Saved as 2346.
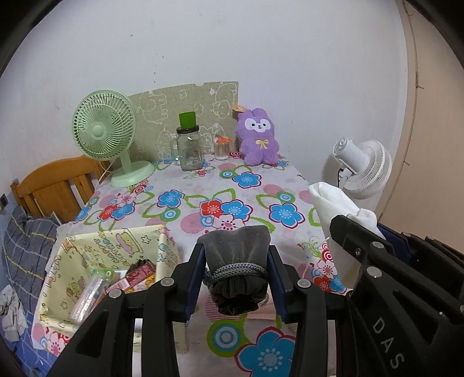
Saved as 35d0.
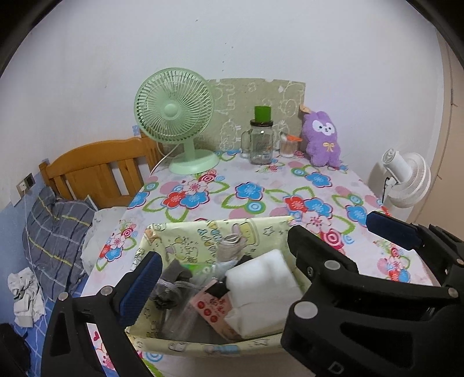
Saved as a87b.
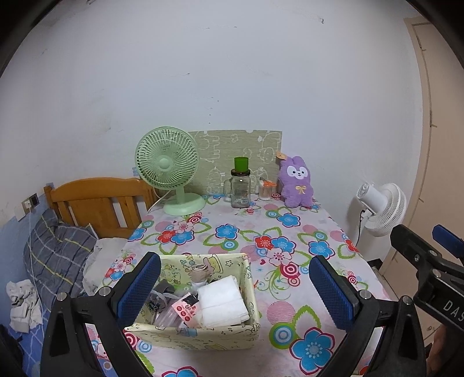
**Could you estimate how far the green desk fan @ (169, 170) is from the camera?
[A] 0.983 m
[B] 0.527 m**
[B]

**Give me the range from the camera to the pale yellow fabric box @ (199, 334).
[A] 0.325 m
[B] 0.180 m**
[B]

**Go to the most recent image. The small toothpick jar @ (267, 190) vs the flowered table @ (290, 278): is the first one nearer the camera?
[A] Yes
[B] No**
[B]

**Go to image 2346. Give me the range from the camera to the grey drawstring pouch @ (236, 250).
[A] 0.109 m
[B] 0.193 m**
[A]

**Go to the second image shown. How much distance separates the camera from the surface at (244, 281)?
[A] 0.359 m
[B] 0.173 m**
[B]

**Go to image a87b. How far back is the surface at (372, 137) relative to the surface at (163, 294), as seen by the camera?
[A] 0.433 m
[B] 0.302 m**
[A]

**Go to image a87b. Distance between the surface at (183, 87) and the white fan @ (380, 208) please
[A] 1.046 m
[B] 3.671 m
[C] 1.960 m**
[A]

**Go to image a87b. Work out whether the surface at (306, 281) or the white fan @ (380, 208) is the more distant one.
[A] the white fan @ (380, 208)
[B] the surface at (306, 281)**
[A]

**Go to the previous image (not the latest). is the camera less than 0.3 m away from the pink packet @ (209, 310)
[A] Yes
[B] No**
[A]

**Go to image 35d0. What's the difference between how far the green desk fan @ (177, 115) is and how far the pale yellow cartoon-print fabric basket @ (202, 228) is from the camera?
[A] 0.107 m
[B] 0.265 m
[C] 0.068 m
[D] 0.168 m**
[D]

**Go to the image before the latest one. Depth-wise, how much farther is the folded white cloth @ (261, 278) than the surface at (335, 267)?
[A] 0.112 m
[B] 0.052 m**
[A]

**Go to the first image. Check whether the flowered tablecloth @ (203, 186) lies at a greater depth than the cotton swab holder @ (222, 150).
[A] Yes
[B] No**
[B]

